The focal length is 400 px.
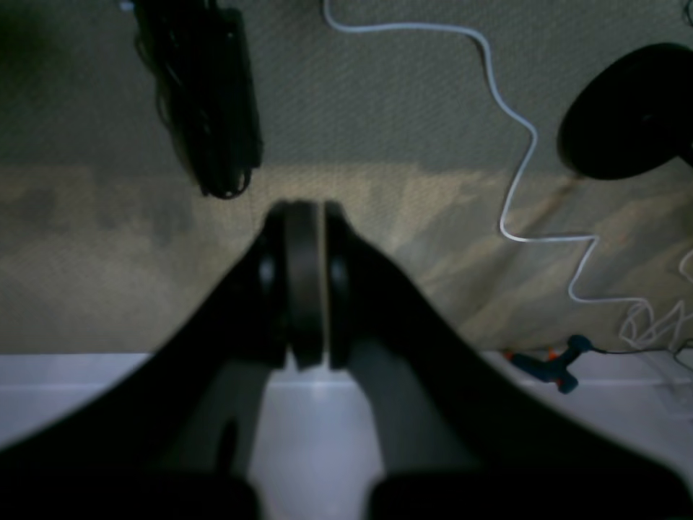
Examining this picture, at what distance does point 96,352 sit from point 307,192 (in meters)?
0.722

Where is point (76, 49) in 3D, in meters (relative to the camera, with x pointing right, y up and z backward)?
(-0.361, 0.281, -0.501)

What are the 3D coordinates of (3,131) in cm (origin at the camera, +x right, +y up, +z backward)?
(-52.4, 19.7, -56.3)

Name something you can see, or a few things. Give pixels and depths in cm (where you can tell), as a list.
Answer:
- small blue clamp [553,365]: 100.9 cm
- thin white cord [517,178]

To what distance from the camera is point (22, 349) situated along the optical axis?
0.928 metres

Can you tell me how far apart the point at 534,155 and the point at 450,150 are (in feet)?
0.478

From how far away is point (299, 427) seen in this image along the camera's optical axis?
95.2cm

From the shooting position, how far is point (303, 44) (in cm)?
52.4

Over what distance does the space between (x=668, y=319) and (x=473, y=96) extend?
875mm

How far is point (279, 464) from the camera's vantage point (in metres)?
0.902

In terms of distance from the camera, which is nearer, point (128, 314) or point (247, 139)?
point (247, 139)

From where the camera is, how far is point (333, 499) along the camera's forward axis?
2.878ft

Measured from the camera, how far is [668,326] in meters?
1.083

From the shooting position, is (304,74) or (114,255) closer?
(304,74)

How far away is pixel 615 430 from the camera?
1.027m

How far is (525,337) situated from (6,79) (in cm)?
117.7

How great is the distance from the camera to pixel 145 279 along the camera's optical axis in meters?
0.804

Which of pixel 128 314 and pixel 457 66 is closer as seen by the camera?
pixel 457 66
